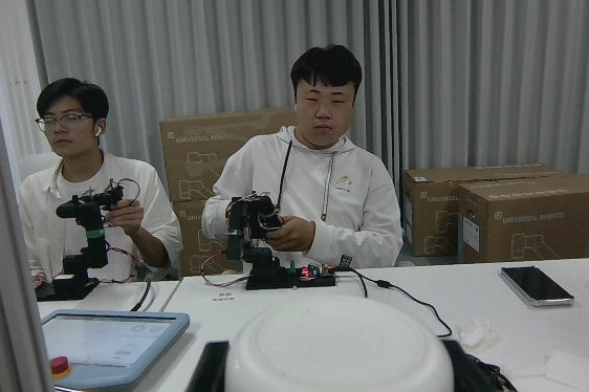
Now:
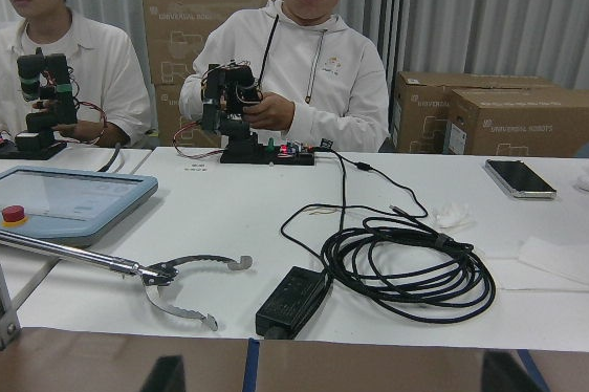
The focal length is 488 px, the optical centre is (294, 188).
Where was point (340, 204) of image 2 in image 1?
hidden
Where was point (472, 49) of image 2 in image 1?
[473, 143]
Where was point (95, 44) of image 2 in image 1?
[125, 177]
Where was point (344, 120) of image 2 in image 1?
[360, 234]
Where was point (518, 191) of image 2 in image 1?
[536, 300]
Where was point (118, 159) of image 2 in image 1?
[150, 295]
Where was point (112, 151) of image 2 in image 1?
[143, 285]
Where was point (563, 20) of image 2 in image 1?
[556, 110]
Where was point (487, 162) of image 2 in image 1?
[503, 270]
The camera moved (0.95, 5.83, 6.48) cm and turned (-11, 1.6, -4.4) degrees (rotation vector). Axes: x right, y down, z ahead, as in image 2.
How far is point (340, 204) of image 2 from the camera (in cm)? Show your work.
In image 1: hidden, so can't triangulate
Depth ≈ 85.4 cm
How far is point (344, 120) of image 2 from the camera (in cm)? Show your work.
In image 1: (360, 234)
Lens distortion: small
Without the rotation = (360, 234) rotated by (11, -1.6, 4.4) degrees = (346, 145)
Parallax in y = 145 - 120 = 25 px
Pixels from centre = 145 - 188 = -43 px
Depth = (focal length × move down - pixels from centre × move ahead) / parallax = (488 × 5.83 - (-43) × 6.48) / 25 = (2845.04 - (-278.64)) / 25 = 3123.68 / 25 = 124.9 cm
